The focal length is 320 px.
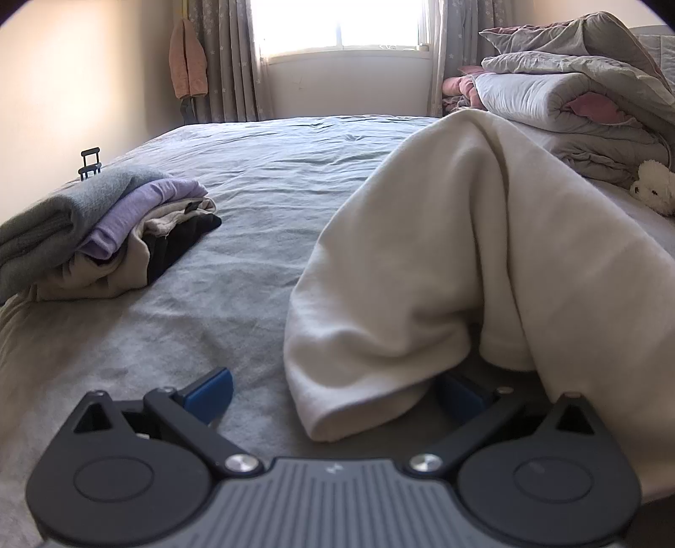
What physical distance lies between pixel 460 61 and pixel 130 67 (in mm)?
2295

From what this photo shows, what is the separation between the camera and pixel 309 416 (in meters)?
0.111

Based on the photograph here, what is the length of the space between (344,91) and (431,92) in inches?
25.24

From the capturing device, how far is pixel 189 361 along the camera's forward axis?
0.153m

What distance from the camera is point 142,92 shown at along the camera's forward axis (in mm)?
1594

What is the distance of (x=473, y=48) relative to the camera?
5.046 feet

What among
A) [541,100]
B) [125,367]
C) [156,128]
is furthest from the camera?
[156,128]

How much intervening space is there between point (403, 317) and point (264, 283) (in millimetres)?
112

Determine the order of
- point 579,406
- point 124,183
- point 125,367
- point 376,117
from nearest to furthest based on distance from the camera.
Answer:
point 579,406, point 125,367, point 124,183, point 376,117

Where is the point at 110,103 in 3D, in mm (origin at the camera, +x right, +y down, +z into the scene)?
(-1421, -1242, 1348)

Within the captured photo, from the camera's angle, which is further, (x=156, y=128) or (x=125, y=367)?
(x=156, y=128)

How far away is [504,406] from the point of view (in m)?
0.080

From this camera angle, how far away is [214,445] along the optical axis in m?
0.066

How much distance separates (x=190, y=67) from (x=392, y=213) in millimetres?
2504

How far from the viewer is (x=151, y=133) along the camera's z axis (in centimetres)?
180.9

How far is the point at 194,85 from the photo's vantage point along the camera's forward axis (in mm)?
1767

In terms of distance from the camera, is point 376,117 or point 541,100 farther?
point 376,117

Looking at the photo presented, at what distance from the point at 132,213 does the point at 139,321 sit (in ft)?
0.268

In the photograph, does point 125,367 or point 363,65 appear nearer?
point 125,367

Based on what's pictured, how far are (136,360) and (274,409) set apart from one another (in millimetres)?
90

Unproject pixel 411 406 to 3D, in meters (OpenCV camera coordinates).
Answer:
(0.032, 0.045, 0.121)

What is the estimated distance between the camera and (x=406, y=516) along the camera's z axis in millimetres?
45

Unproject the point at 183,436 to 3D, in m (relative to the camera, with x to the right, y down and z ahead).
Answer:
(-0.037, 0.035, 0.067)
